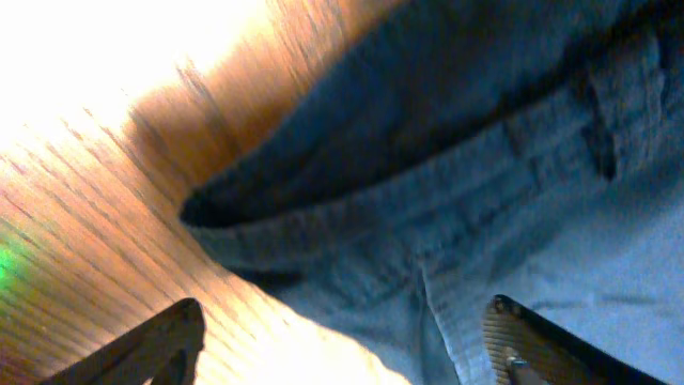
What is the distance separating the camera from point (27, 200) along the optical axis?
7.9cm

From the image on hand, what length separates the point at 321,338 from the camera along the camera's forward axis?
136 millimetres

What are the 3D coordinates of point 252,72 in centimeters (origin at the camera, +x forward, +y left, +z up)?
(7.2, 1.9, 2.5)

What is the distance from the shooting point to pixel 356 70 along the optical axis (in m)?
0.074

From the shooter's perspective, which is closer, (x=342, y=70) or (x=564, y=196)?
(x=342, y=70)

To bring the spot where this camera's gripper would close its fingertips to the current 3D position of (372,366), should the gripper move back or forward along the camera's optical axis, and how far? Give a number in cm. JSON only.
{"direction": "forward", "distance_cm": 6.3}

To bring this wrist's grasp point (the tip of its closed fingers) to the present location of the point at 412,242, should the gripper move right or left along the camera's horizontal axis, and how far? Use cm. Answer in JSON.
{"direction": "right", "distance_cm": 2.2}

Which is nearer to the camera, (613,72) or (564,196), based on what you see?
(613,72)

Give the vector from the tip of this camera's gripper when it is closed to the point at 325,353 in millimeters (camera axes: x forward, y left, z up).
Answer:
(48, 7, -32)

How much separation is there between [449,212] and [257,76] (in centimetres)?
6.4

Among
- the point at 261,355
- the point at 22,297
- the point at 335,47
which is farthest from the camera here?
the point at 261,355

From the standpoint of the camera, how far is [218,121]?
0.077 meters

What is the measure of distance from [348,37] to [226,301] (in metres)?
0.088

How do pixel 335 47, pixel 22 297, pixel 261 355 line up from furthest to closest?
pixel 261 355 > pixel 22 297 > pixel 335 47

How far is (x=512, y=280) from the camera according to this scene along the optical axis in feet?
0.428

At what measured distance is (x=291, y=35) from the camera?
0.228ft

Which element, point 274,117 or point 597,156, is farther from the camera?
point 597,156

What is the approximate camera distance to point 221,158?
0.083 metres

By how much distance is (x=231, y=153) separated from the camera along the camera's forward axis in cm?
8.2

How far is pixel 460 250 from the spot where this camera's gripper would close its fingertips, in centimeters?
4.5

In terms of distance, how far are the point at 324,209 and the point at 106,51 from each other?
5.6 cm

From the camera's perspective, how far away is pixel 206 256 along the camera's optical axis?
0.328 feet

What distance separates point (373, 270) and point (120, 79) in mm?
79

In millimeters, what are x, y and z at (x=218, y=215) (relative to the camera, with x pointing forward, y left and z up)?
(87, 31, -6)

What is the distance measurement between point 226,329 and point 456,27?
116 millimetres

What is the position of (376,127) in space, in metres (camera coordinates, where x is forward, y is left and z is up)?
(0.082, -0.008, 0.015)
